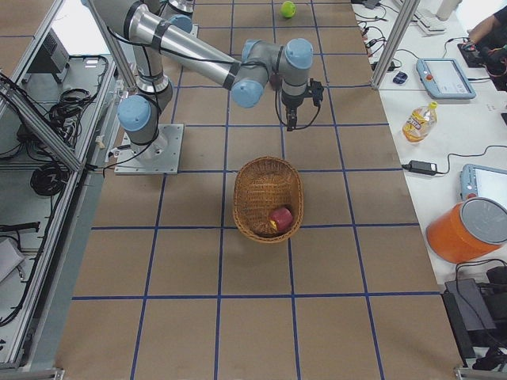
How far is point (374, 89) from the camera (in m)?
1.40
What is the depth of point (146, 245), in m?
1.03
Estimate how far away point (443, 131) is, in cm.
137.0
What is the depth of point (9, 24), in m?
1.63
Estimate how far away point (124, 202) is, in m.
1.12
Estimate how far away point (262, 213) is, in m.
1.07
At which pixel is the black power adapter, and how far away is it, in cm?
(428, 168), 124.3 cm
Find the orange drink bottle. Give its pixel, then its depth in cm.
(421, 120), 124.1 cm
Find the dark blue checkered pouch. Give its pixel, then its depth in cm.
(400, 77), 152.1 cm
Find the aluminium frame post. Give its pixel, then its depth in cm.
(389, 58), 125.5 cm
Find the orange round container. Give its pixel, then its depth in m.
(470, 229), 0.916 m
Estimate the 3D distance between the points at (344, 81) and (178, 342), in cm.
131.9
